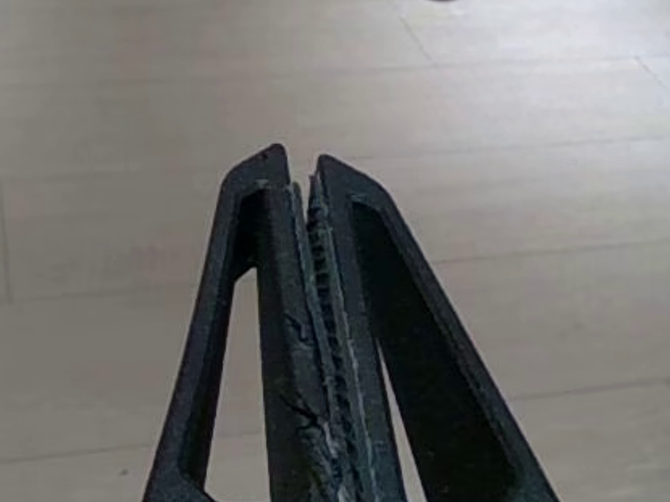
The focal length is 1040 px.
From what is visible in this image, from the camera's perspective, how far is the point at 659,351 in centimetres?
109.3

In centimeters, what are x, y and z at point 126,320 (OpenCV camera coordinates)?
(-20.8, 6.8, 102.1)

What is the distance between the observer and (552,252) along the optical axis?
1194 millimetres

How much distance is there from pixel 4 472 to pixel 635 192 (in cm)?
81.6

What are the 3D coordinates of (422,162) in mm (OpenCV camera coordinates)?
(102, -109, 1292)

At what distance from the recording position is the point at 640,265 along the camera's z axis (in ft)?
3.918

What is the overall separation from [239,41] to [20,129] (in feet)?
1.195

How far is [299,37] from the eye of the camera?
148.0 centimetres

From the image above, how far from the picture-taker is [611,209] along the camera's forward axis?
1.267 metres

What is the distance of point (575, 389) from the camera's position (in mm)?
1037

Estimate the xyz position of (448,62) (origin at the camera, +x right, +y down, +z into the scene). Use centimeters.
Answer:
(15.3, -26.5, 147.7)

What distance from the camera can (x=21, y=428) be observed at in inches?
35.55

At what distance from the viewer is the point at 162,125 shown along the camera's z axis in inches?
50.31

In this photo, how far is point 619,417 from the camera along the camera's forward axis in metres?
1.019

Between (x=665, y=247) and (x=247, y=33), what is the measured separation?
63.1 cm

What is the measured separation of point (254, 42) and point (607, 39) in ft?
1.749
